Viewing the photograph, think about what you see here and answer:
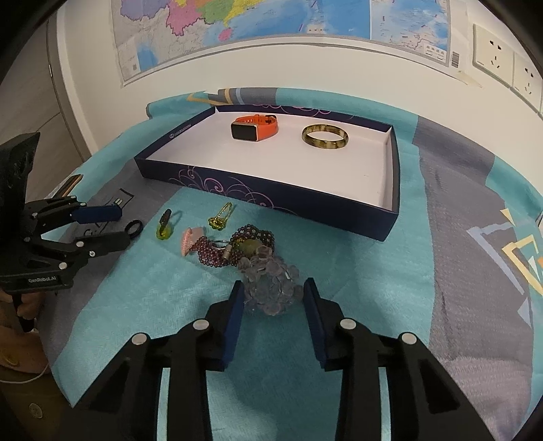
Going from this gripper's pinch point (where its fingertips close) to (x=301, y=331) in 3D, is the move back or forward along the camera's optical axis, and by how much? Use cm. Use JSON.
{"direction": "back", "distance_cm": 1.8}

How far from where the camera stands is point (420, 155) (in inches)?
8.66

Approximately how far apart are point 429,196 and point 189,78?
0.55 meters

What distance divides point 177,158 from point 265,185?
169 millimetres

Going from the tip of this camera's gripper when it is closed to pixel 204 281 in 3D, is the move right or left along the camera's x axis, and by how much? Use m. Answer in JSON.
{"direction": "left", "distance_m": 0.048}

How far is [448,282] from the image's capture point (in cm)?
11.5

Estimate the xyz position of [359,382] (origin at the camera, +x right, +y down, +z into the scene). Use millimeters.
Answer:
(26, 44, 47)

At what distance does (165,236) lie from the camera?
16.3cm

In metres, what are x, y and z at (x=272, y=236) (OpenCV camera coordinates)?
(0.000, 0.001, 0.148)

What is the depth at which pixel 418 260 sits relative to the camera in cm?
13.1

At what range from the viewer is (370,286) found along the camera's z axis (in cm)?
12.4

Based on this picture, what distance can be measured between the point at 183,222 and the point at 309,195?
0.367 feet

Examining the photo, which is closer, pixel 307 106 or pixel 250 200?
pixel 250 200

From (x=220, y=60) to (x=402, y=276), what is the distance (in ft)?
1.60

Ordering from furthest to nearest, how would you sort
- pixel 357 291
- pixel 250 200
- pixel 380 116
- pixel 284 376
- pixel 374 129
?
pixel 380 116 > pixel 374 129 > pixel 250 200 > pixel 357 291 > pixel 284 376

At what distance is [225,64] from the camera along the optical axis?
32.3cm

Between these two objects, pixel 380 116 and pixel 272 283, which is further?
pixel 380 116

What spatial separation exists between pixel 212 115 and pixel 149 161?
0.17 m

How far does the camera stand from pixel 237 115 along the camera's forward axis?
30.9 centimetres

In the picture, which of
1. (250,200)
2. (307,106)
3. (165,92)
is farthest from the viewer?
(165,92)

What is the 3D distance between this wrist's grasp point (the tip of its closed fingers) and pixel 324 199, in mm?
71

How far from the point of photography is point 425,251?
5.34 inches

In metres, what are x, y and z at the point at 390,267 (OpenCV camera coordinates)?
(0.085, 0.024, 0.131)

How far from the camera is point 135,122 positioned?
581 millimetres

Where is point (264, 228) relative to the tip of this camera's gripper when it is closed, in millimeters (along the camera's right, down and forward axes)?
(-7, -41, 33)

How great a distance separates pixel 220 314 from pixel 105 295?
128 millimetres

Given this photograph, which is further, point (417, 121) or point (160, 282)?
point (417, 121)
